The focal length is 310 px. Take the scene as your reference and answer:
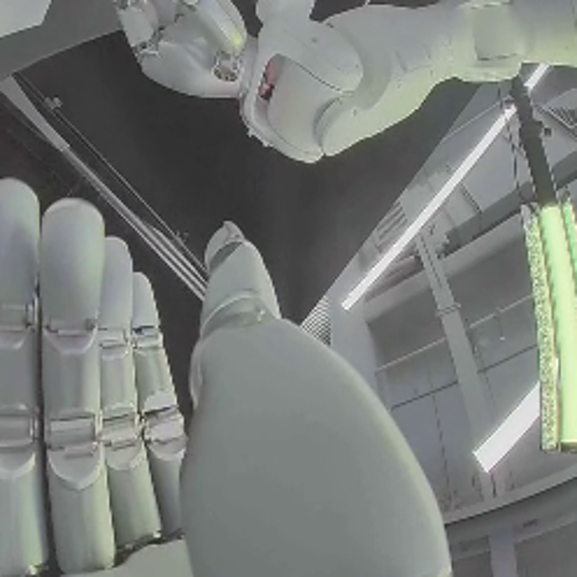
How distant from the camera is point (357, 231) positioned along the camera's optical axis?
1.245 m

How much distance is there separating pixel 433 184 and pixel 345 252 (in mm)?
2797

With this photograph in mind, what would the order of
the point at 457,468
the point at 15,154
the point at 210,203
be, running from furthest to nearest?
the point at 457,468
the point at 210,203
the point at 15,154

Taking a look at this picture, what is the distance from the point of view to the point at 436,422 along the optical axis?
2.407m

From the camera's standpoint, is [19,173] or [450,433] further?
[450,433]

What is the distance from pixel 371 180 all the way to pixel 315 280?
0.382 meters

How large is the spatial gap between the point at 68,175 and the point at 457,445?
2.728 meters

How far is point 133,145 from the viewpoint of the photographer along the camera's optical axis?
889mm

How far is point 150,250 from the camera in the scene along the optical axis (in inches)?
35.40

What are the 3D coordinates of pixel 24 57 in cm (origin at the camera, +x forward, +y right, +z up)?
(26.0, -30.0, 24.8)

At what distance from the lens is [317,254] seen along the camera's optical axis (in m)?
1.238

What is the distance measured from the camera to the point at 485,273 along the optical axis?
8.727ft

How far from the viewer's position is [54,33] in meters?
0.294

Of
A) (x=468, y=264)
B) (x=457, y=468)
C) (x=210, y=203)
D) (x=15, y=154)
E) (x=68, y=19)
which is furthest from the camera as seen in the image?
(x=468, y=264)

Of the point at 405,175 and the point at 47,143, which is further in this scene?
the point at 405,175

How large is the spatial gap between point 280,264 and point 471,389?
4.843 feet

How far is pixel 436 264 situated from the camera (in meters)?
2.605

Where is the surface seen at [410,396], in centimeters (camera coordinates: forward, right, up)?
(266.3, 111.2, -73.0)

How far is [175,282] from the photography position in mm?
966

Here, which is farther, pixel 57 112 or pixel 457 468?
pixel 457 468

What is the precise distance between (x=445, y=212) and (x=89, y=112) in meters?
3.187

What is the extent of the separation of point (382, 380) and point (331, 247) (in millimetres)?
1963

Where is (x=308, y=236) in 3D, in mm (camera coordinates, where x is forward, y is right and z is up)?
(1194, 76, 158)
